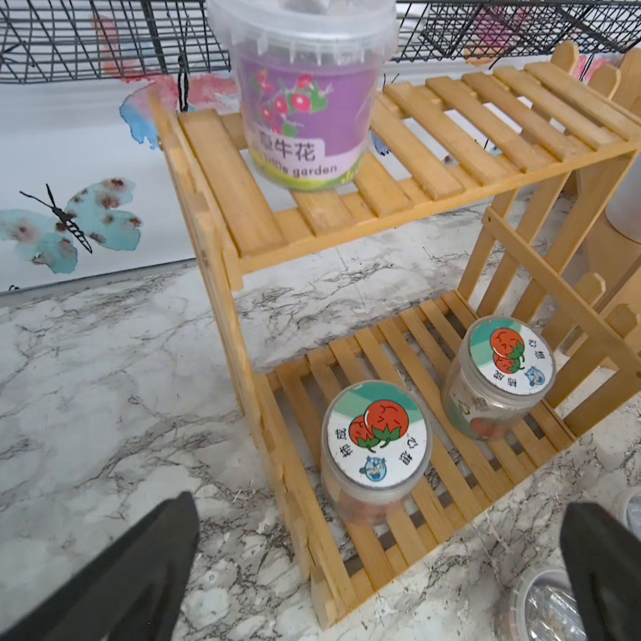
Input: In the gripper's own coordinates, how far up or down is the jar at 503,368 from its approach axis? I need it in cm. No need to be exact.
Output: 12 centimetres down
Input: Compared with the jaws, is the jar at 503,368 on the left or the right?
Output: right
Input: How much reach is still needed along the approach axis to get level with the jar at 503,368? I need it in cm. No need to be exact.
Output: approximately 22 centimetres
